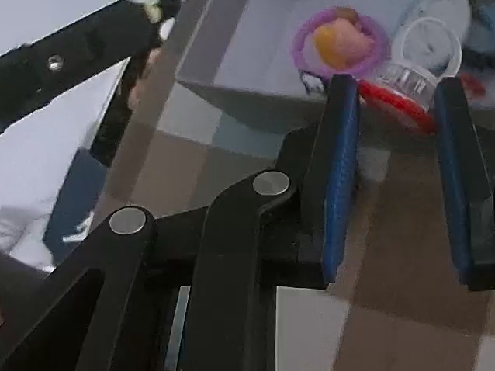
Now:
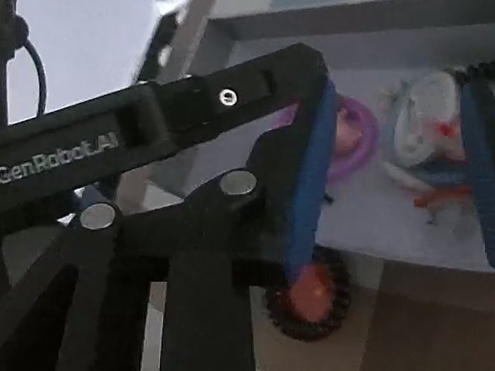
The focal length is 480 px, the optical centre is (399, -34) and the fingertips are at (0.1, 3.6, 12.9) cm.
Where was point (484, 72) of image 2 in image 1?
out of view
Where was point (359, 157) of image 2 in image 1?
[372, 62]
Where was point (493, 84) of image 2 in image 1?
out of view
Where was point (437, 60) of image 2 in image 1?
out of view
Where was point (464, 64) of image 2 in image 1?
out of view
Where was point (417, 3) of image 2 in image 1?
out of view
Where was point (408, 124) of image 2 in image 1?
[419, 33]
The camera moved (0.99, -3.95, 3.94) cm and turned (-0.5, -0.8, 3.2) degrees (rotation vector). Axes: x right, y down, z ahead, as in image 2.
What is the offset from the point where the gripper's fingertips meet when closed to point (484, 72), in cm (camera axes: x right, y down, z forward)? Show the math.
Match in image 1: out of view, so can't triangulate
Depth by eye ≈ 20.1 cm
Right of the camera ≈ 3.7 cm
Down from the camera ≈ 4.6 cm
From the fingertips = (right, down, depth) - fingertips = (3.7, 4.6, 20.1) - (0.1, 3.6, 12.9) = (3.6, 1.0, 7.2) cm
Is that point where the fingertips would close? no
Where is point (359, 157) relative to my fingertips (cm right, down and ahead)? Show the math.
Match in image 1: (372, 62)
Lens distortion: too large to triangulate
Depth by eye ≈ 20.8 cm
Right of the camera ≈ -1.8 cm
Down from the camera ≈ 8.8 cm
From the fingertips = (right, down, depth) - fingertips = (-1.8, 8.8, 20.8) - (0.1, 3.6, 12.9) = (-1.9, 5.2, 7.9) cm
Is that point where the fingertips would close? no
